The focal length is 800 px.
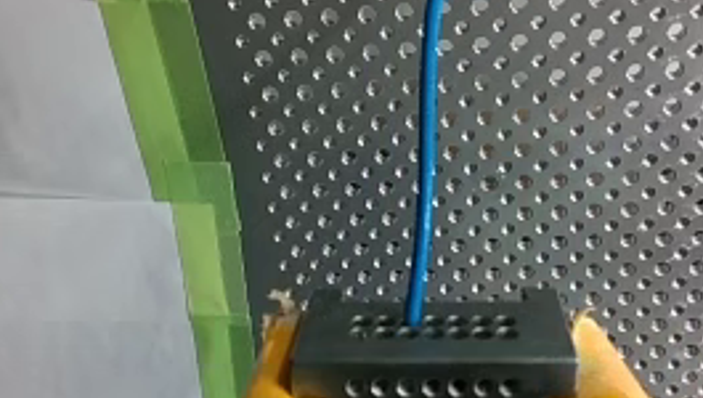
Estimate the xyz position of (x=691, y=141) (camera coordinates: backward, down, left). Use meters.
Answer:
(-0.428, -0.032, -0.186)

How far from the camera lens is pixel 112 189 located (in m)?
0.50

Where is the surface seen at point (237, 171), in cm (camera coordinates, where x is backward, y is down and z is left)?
(-48.2, -1.6, 6.7)

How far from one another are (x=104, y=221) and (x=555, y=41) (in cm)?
29.5

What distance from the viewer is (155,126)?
0.48 meters

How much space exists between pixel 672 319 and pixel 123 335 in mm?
361

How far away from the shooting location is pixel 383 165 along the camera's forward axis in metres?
0.46

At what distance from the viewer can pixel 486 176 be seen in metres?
0.46

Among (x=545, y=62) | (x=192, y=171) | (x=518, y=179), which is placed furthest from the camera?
(x=192, y=171)

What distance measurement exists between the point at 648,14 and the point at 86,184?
1.113 ft

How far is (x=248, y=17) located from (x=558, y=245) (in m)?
0.22

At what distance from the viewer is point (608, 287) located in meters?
0.48

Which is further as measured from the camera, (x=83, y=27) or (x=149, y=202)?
(x=149, y=202)

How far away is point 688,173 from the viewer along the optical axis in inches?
17.16

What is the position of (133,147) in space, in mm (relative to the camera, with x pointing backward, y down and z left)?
(-487, -30, 127)

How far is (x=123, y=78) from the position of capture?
46.9cm

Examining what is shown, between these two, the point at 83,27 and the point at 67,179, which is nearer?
the point at 83,27

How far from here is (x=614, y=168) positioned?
0.44m

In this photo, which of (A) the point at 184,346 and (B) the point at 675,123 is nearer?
(B) the point at 675,123

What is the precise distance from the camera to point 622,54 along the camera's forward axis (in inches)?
16.42

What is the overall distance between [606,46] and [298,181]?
19.0cm

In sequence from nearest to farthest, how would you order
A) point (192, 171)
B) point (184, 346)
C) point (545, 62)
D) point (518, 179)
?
1. point (545, 62)
2. point (518, 179)
3. point (192, 171)
4. point (184, 346)

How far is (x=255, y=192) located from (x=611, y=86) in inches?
8.42
